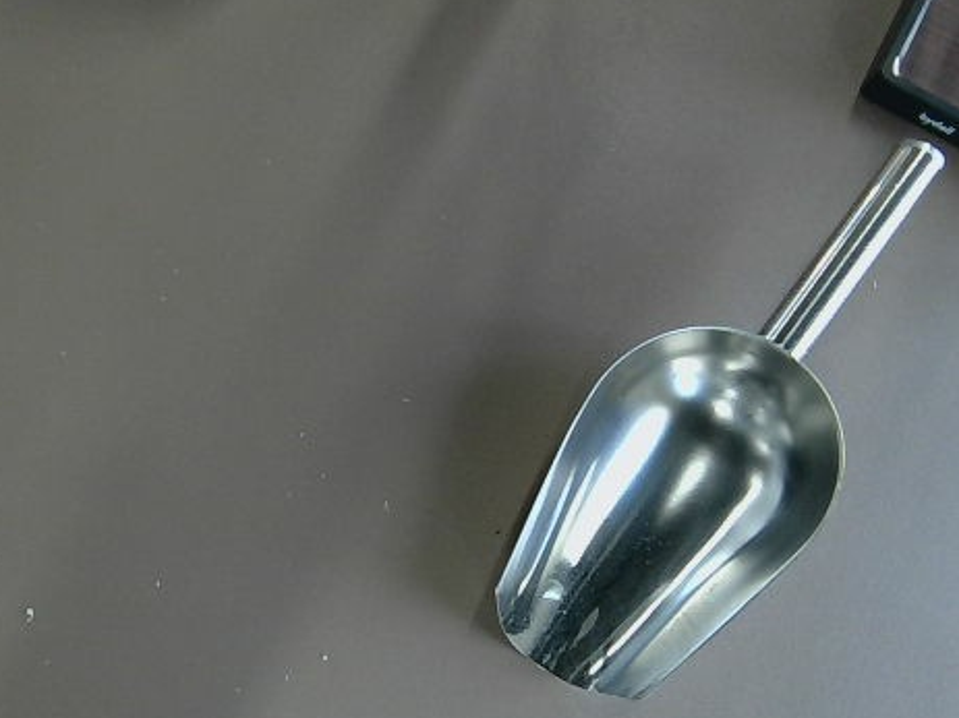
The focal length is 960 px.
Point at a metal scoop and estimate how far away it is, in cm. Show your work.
Pixel: (699, 464)
Edge pixels: (639, 348), (841, 469)
Size in the image = sqrt((841 - 639)^2 + (469 - 348)^2) = 235 px
True size: about 8.5 cm
Depth = focal length * true size / size in the image = 960 * 8.5 / 235 = 34.7 cm
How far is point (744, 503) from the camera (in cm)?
36.5
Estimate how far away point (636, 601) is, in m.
0.366
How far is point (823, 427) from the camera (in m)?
0.347
